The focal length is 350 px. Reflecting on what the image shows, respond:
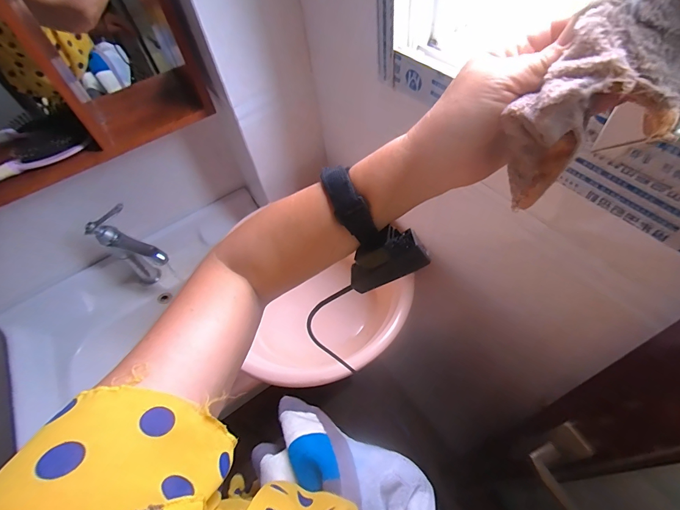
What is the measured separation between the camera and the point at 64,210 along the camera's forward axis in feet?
2.174

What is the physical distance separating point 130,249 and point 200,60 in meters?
0.426

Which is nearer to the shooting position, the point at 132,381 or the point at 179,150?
the point at 132,381

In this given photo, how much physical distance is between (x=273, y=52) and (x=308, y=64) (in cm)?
7.5

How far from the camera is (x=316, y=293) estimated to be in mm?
778

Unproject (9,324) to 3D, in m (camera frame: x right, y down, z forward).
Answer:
(-0.744, 0.157, 0.795)

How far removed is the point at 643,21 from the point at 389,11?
28.4 centimetres

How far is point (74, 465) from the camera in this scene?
17.5 cm

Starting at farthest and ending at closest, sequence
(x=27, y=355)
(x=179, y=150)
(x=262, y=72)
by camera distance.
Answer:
(x=27, y=355)
(x=179, y=150)
(x=262, y=72)

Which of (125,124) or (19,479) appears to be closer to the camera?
(19,479)

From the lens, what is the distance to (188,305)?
290 millimetres

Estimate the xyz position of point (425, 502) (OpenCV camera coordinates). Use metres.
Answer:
(0.091, 0.264, 0.376)

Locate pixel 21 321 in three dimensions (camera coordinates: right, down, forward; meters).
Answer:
(-0.727, 0.153, 0.807)

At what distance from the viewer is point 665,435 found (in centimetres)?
28.9

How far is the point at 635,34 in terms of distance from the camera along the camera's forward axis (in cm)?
19.8

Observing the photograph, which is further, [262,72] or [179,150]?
[179,150]

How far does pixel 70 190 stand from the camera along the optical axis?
63.1cm

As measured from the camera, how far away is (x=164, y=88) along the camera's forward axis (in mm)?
727

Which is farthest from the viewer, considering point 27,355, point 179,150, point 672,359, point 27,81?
point 27,81

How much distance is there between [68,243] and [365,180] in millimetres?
759

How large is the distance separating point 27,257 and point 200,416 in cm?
74.5

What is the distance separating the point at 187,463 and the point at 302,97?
2.044ft

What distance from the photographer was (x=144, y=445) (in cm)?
19.8
